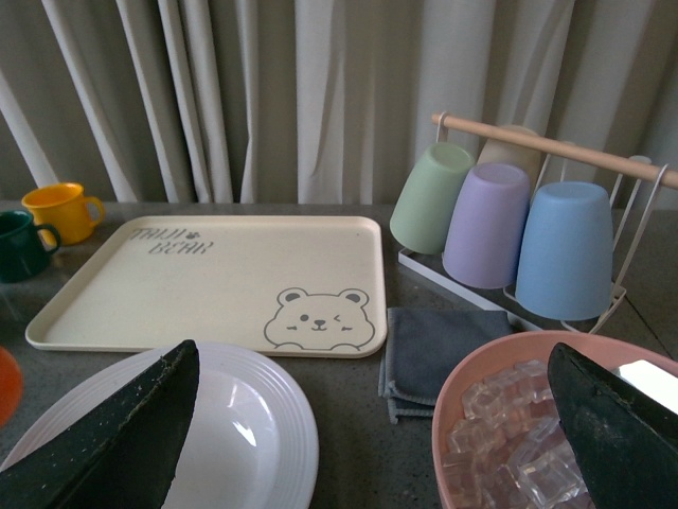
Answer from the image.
With the plate at (x=250, y=448) as the reference, the rack at (x=634, y=167) lies to the right in the picture.
Vertical direction in the photo, the rack at (x=634, y=167) to the plate at (x=250, y=448): down.
